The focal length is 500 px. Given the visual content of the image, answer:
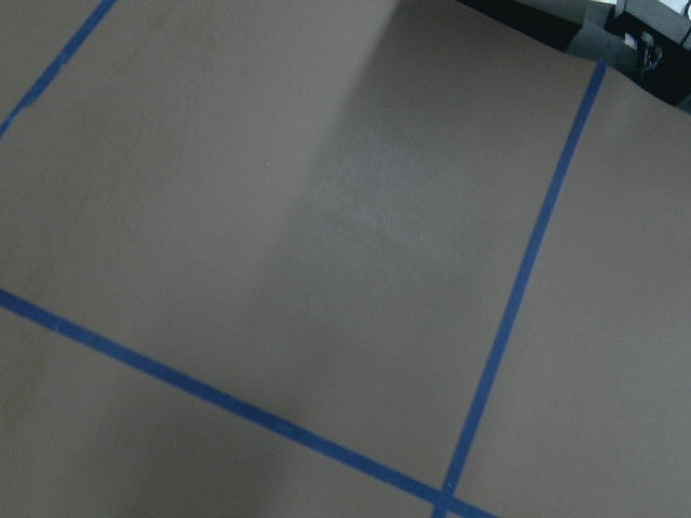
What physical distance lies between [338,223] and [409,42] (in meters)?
0.183

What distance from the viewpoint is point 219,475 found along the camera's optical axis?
1.071 ft

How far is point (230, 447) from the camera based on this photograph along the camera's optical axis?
1.089 ft

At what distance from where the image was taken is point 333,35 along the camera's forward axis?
430mm

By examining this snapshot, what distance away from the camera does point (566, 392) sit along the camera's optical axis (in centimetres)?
37.7

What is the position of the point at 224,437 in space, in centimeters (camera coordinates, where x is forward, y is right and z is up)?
(33.3, -8.2, -12.0)

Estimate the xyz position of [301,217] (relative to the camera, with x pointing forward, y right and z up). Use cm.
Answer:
(38.2, -3.4, 3.0)

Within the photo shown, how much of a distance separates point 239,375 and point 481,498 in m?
0.189

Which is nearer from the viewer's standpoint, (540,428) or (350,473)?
(350,473)

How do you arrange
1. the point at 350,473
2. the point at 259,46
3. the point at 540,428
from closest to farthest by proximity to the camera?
the point at 350,473 < the point at 540,428 < the point at 259,46

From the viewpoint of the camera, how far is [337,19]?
0.435 m

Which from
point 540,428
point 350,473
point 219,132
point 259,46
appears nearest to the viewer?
point 350,473

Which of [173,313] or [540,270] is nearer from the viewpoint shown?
[173,313]

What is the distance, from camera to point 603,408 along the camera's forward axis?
14.86 inches

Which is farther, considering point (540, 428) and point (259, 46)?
point (259, 46)

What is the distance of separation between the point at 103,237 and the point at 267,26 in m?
0.221

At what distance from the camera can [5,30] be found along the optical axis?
0.387 m

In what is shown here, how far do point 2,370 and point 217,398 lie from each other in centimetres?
13.9

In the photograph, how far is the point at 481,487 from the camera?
1.146 ft

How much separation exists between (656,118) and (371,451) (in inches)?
15.47

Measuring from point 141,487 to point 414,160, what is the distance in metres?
0.307

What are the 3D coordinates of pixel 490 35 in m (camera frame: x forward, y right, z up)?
(0.456, 0.132, 0.203)

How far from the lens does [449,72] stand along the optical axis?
438 millimetres
